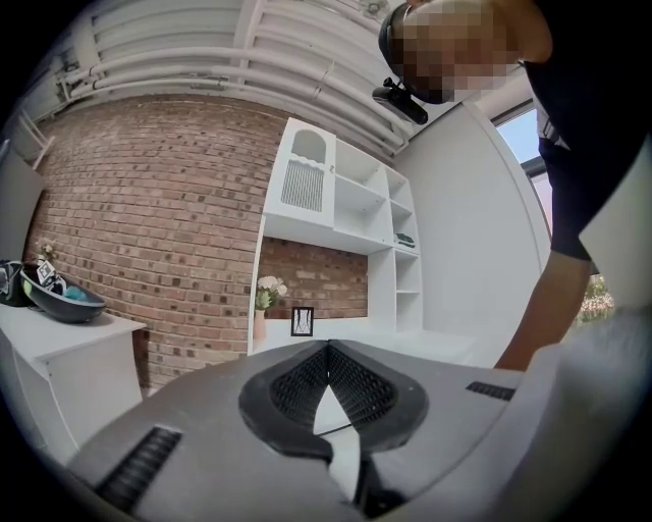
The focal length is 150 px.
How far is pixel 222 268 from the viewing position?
2.444ft

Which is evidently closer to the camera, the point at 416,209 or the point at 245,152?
the point at 245,152

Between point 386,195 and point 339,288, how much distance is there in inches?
28.69

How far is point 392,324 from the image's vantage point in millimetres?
822

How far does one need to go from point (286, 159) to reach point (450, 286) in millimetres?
1458

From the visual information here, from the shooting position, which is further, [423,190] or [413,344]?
[423,190]

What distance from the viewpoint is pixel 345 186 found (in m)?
0.877

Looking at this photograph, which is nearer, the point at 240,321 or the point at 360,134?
the point at 240,321

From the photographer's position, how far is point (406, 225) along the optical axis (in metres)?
1.131

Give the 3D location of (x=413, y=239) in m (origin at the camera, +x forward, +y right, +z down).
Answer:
(1.071, 0.641, -0.163)

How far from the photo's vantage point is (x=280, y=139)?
1.050m

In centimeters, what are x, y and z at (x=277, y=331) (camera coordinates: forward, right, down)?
(73.0, -26.1, 36.8)

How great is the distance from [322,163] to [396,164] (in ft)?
5.034

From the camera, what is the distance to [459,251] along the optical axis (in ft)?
3.381

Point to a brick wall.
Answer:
(174,225)

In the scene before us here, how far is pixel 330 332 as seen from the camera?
0.842 meters

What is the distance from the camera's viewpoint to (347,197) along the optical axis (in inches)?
38.95

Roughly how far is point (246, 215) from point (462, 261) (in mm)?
1606
